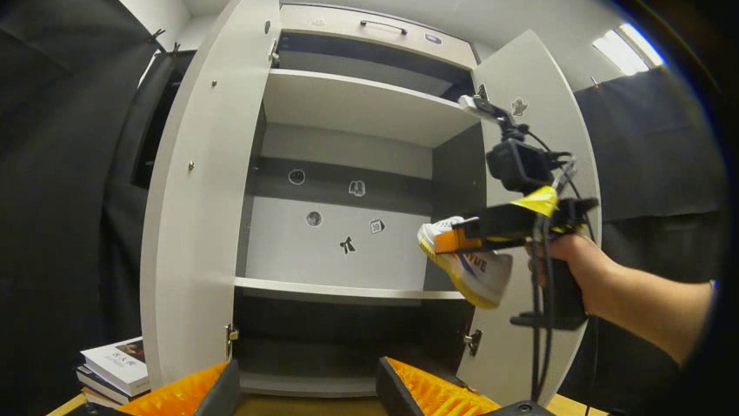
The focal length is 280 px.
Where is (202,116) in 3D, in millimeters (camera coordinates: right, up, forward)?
(-135, 95, 193)

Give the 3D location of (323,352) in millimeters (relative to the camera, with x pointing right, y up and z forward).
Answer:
(-89, -351, 520)

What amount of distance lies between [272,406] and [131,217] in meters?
0.720

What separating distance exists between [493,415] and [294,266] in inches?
23.99

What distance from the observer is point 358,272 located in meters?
0.668

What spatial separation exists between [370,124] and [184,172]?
21.01 inches

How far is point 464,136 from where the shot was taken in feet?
1.991

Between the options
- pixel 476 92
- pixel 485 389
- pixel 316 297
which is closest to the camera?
pixel 485 389

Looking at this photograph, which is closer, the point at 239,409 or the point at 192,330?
the point at 192,330

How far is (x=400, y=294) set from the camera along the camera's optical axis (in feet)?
1.371

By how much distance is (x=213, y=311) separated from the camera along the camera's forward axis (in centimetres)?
26.4

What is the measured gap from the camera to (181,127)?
0.518 feet

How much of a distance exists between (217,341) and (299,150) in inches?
20.56

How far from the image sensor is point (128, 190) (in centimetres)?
61.1

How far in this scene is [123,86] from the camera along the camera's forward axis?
561 millimetres

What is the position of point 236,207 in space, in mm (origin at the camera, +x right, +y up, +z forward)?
(-182, 5, 352)

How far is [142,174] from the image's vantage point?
165 mm

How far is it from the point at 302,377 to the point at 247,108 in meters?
0.506

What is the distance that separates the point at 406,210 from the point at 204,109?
1.908 ft

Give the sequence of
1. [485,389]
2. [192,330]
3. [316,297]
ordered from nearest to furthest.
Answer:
[192,330]
[485,389]
[316,297]

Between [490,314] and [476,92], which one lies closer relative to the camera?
[490,314]

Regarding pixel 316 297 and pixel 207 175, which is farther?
pixel 316 297

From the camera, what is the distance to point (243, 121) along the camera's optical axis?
34.0cm
